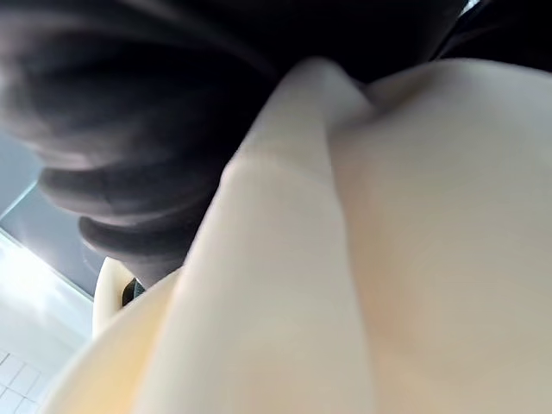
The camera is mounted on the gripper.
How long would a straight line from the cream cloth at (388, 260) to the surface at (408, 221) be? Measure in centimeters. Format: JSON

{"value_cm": 1}

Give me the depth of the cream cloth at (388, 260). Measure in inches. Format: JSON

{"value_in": 2}

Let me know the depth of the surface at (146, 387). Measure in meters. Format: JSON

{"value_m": 0.04}

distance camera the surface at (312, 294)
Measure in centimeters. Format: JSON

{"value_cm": 5}

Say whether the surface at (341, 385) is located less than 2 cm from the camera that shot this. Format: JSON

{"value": false}

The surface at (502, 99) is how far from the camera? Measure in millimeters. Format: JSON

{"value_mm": 66}

